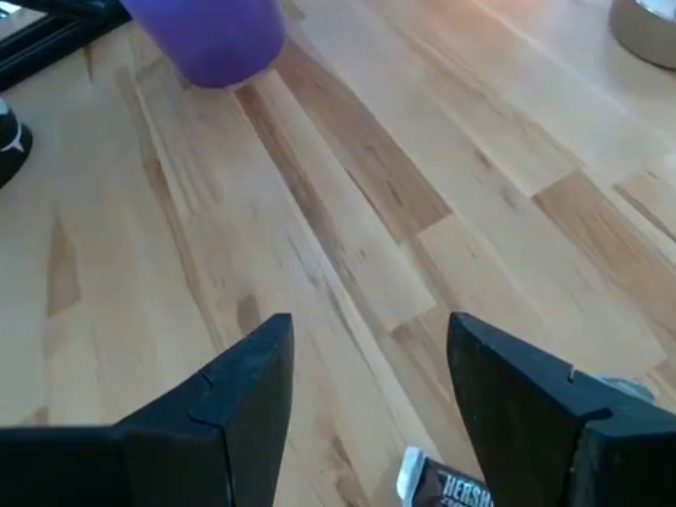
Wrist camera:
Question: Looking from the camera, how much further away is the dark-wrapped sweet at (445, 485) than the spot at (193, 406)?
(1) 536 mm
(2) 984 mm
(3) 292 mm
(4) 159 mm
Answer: 4

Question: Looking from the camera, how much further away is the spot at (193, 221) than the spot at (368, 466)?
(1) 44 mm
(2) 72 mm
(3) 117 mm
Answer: 3

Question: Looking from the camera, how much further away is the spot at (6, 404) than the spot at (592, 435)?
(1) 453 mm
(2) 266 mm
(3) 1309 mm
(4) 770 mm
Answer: 2

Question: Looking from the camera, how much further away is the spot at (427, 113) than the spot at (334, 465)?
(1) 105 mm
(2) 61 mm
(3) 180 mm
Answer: 1

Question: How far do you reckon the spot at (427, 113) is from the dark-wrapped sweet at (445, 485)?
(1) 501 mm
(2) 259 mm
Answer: 2

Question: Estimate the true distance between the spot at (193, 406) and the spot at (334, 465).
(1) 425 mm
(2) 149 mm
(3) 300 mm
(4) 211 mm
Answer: 4

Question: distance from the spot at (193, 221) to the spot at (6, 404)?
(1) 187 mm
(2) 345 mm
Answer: 1

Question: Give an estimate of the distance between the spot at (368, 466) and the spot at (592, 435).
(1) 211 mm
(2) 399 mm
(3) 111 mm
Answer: 1

